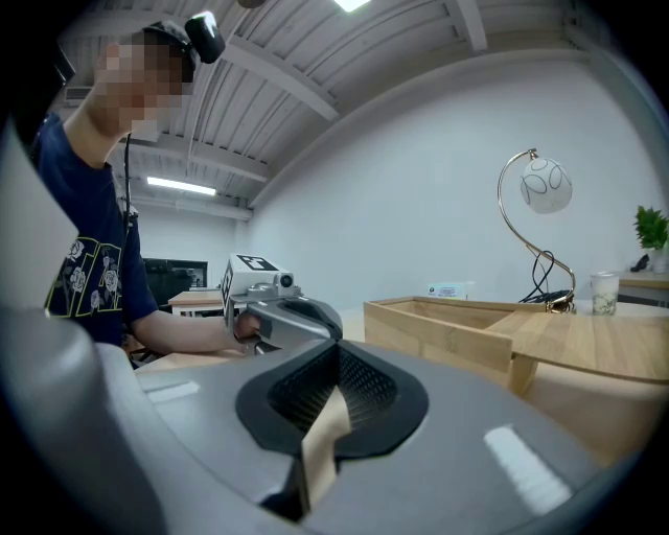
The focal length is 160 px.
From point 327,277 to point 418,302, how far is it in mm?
1346

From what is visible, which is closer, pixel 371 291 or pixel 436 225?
pixel 436 225

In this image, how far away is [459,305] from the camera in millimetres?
261

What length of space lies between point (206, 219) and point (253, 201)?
1477 mm

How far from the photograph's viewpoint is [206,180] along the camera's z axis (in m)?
2.627

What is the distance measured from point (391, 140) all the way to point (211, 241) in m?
4.147

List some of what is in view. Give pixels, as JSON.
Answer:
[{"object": "box", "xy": [460, 325]}]

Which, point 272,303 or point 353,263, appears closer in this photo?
point 272,303

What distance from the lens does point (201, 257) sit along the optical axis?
122.18 inches

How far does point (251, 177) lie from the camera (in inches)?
94.59

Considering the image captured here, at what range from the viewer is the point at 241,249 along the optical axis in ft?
11.180

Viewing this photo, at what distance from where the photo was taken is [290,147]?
210.0 centimetres

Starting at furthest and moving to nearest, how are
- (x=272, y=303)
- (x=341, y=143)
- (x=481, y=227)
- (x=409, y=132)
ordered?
(x=341, y=143), (x=409, y=132), (x=481, y=227), (x=272, y=303)

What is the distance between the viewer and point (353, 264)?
4.716 feet

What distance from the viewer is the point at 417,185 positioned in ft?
3.478

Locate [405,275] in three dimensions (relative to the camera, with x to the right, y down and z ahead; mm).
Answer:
(516, 81, 1130)

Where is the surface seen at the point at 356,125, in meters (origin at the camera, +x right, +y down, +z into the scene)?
(0.231, -1.545, 1.420)

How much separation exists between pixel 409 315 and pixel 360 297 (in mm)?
1204
